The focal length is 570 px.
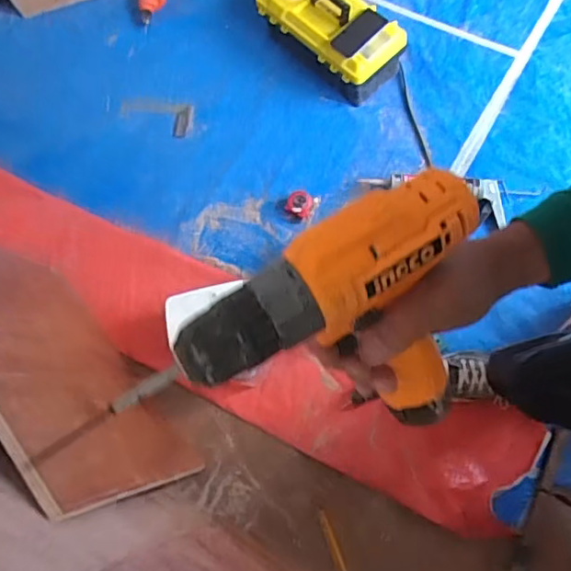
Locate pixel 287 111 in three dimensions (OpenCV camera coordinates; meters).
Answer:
(0.007, -0.484, 1.522)

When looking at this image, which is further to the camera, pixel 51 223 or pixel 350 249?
pixel 51 223

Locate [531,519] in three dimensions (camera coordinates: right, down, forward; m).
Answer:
(0.496, 0.453, 1.198)

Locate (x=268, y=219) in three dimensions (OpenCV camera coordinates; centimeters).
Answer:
(-3.8, -17.8, 145.7)

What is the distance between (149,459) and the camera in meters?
1.192

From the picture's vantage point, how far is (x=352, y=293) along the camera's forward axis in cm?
30.8

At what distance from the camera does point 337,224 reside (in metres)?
0.304

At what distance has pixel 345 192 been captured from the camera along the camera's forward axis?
4.718 feet

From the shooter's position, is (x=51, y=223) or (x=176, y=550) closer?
(x=176, y=550)

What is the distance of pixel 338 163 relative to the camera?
4.820ft

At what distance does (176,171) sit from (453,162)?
2.533ft

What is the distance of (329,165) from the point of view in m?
1.477

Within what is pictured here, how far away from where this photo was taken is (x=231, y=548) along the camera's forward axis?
3.661 feet

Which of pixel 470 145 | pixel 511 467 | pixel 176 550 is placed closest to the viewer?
pixel 176 550

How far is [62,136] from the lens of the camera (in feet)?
5.242

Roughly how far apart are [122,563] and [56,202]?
0.948 metres

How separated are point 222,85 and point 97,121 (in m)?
0.351

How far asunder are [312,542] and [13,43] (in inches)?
58.72

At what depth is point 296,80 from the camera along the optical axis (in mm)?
1501

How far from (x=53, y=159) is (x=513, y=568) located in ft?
4.859

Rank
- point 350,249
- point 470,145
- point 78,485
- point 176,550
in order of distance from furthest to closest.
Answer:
point 470,145 > point 176,550 > point 78,485 > point 350,249

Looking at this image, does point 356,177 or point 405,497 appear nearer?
point 405,497

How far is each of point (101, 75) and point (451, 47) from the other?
968 millimetres
